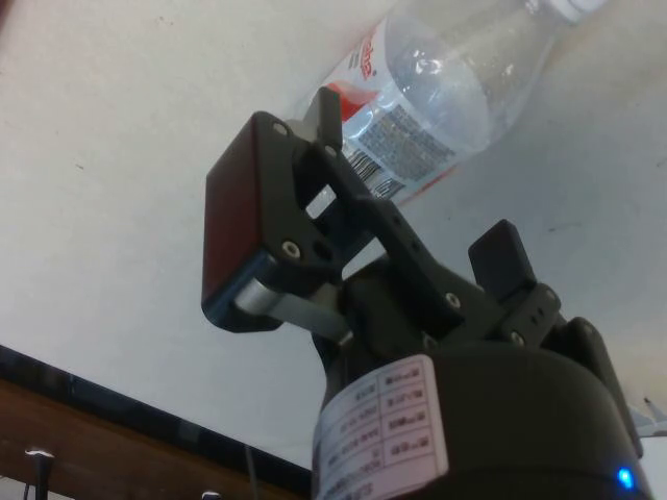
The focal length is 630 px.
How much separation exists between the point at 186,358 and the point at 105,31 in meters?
0.325

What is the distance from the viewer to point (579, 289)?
0.410 m

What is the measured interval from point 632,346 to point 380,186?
0.915 ft

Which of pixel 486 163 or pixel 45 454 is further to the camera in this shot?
pixel 45 454

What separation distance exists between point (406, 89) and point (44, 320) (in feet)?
1.362

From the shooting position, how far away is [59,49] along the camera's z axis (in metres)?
0.313

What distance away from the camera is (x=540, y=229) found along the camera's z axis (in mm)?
371

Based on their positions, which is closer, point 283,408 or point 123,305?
point 123,305

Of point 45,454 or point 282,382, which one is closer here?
point 282,382

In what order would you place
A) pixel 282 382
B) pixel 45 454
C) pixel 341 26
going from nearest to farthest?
1. pixel 341 26
2. pixel 282 382
3. pixel 45 454

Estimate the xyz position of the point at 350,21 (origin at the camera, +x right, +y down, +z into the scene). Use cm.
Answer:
(0.7, -10.6, 28.1)

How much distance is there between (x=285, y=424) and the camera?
64.8 cm

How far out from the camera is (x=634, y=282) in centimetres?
39.9

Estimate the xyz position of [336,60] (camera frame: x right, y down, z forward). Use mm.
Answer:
(0, -94, 298)

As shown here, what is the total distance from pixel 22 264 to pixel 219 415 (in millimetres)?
263

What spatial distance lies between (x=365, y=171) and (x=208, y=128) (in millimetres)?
115

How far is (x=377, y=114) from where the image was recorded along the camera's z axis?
24.9 centimetres

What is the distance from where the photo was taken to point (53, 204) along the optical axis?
409mm

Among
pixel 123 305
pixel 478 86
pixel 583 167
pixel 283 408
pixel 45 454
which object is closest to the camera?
pixel 478 86

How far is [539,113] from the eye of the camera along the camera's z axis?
30.7 centimetres

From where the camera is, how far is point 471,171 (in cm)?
34.2

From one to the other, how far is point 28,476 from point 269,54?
3.207ft

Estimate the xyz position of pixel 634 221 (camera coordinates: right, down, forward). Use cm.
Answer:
(16.6, -2.2, 35.6)
